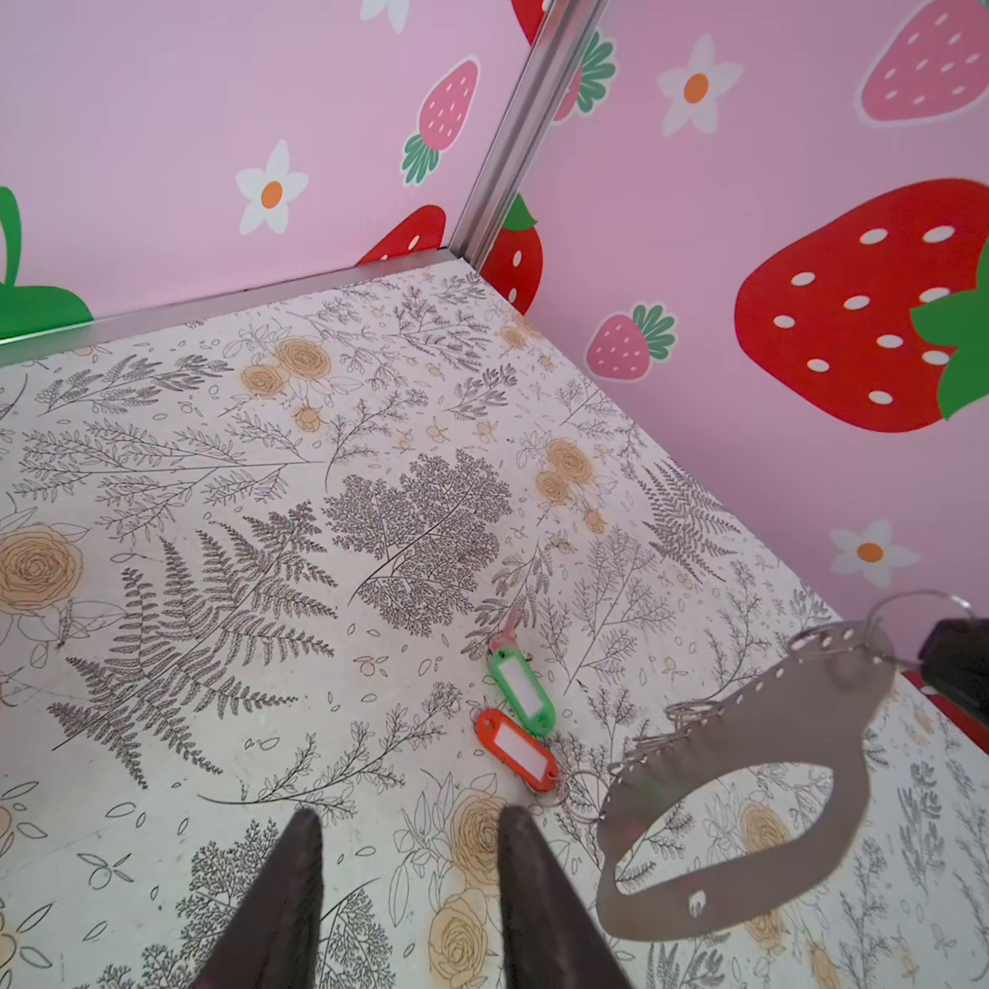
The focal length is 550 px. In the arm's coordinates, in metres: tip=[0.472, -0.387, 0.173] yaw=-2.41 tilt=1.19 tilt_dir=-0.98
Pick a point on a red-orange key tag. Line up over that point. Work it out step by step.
Red-orange key tag: pixel (518, 759)
Going straight down, the gripper lands at: (266, 942)
Offset right in the picture ≈ 0.116 m
Offset up in the picture ≈ 0.074 m
Picture right, in the arm's axes = (cos(yaw), sin(yaw)) = (cos(-2.41), sin(-2.41)) = (-0.744, -0.668)
Picture up, in the arm's axes = (-sin(yaw), cos(yaw)) = (0.668, -0.744)
Move = offset right × picture right + offset up × picture up = 0.116 × (-0.744, -0.668) + 0.074 × (0.668, -0.744) = (-0.037, -0.133) m
Goal = tip + move = (0.472, -0.387) + (-0.037, -0.133) = (0.435, -0.520) m
Distance to move = √((-0.037)² + (-0.133)²) = 0.138 m
Already lined up (within 0.02 m)? 0.138 ≥ 0.02, so no
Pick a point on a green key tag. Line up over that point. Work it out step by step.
Green key tag: pixel (521, 691)
Going straight down, the gripper lands at: (266, 942)
Offset right in the picture ≈ 0.121 m
Offset up in the picture ≈ 0.108 m
Picture right, in the arm's axes = (cos(yaw), sin(yaw)) = (cos(-2.41), sin(-2.41)) = (-0.744, -0.668)
Picture up, in the arm's axes = (-sin(yaw), cos(yaw)) = (0.668, -0.744)
Move = offset right × picture right + offset up × picture up = 0.121 × (-0.744, -0.668) + 0.108 × (0.668, -0.744) = (-0.018, -0.161) m
Goal = tip + move = (0.472, -0.387) + (-0.018, -0.161) = (0.454, -0.548) m
Distance to move = √((-0.018)² + (-0.161)²) = 0.162 m
Already lined up (within 0.02 m)? 0.162 ≥ 0.02, so no
